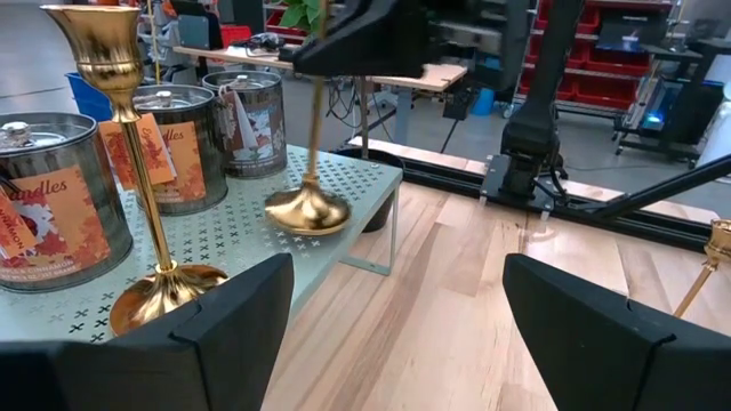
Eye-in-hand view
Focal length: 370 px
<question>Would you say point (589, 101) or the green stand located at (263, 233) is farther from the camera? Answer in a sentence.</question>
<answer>Measured from the camera, the farther of point (589, 101) and the green stand located at (263, 233) is point (589, 101).</answer>
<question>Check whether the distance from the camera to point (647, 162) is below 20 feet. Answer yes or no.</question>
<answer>Yes</answer>
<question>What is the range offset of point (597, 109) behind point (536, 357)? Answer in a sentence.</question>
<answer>With point (536, 357) set to zero depth, point (597, 109) sits at 12.7 feet.</answer>
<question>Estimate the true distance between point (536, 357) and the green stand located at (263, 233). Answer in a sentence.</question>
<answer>The estimated distance from the green stand located at (263, 233) to point (536, 357) is 0.8 feet.</answer>
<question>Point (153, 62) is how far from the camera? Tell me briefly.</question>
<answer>The scene depth at point (153, 62) is 8.0 feet.</answer>
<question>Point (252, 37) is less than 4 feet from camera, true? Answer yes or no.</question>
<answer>No</answer>
